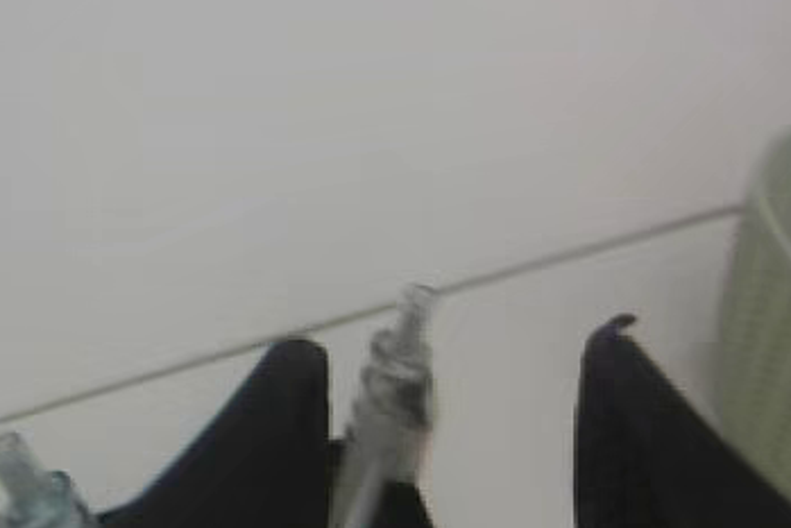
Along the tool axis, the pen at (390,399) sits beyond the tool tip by 5.3 centimeters.
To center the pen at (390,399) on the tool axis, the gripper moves 1.0 centimeters to the left and 3.5 centimeters down.
